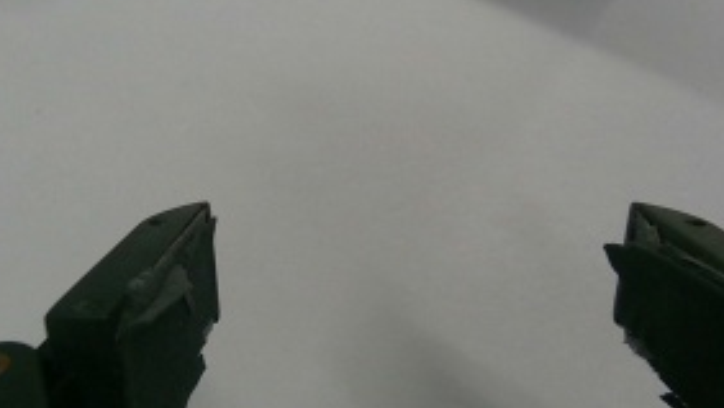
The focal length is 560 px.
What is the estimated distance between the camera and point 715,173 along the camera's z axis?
17.4cm

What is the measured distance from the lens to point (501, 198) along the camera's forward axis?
0.540ft

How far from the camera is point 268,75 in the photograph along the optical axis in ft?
0.612

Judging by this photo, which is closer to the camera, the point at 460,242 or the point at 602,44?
the point at 460,242

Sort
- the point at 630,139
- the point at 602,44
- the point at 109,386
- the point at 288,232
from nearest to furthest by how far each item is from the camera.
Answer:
the point at 109,386, the point at 288,232, the point at 630,139, the point at 602,44

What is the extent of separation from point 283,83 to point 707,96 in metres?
0.146

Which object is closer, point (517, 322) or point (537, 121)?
point (517, 322)

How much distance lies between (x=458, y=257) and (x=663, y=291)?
7.3 cm

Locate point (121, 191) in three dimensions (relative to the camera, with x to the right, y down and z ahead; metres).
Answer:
(-0.069, -0.004, 0.160)

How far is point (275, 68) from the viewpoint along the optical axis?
189 mm

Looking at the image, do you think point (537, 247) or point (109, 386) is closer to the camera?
point (109, 386)

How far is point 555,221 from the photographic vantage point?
0.161 meters

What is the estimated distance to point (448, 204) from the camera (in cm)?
16.3

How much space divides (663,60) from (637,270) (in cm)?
14.4

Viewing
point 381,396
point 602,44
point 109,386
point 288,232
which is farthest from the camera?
point 602,44

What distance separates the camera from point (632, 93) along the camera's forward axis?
0.191 meters

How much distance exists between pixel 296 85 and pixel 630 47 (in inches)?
4.83

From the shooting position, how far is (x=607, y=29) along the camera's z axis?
20.8 centimetres

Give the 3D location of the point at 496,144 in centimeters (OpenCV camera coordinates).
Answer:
(4.2, -1.9, 17.5)

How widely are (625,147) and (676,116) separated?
0.026 m

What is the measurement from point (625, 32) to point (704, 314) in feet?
0.536

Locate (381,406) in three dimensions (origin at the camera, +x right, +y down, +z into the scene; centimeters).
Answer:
(0.5, 4.8, 13.1)

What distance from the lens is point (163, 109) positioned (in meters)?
0.177
